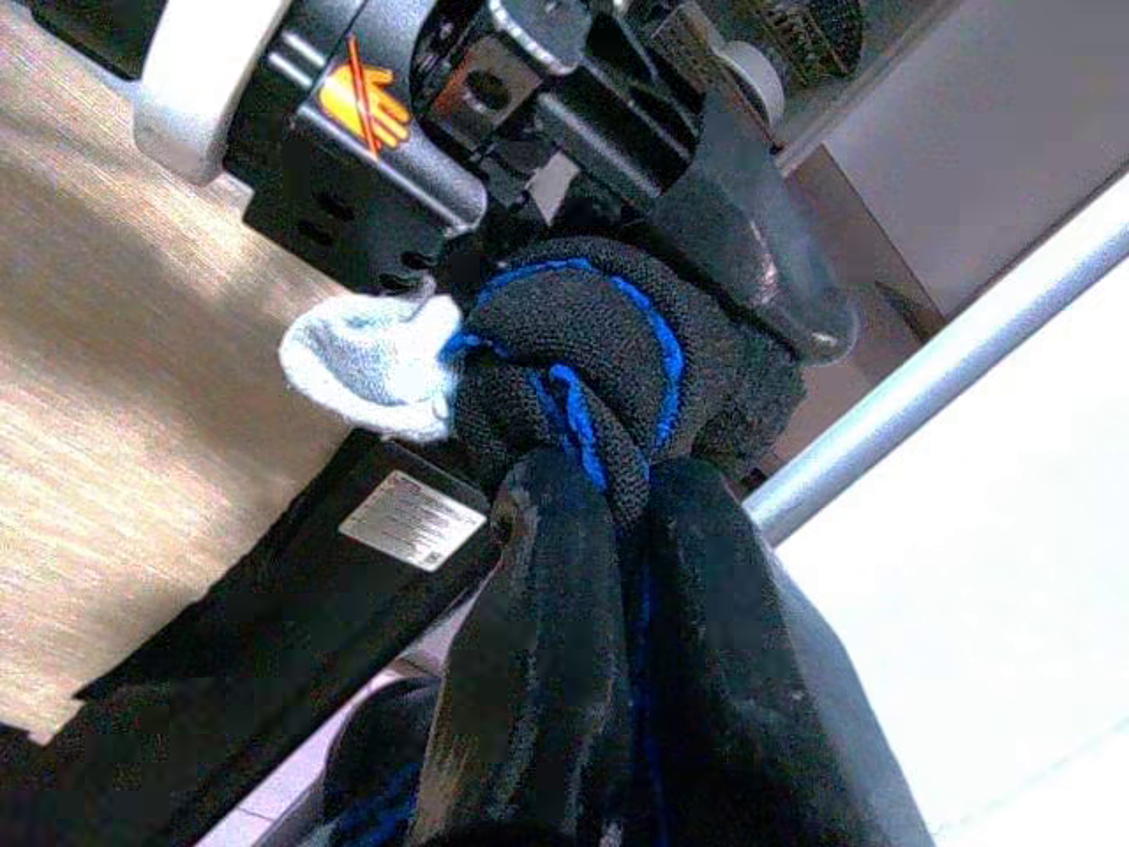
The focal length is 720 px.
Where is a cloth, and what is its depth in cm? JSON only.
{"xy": [358, 353], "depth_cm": 11.4}
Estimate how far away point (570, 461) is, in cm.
8.9
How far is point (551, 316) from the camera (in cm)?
9.8
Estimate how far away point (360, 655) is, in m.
0.406
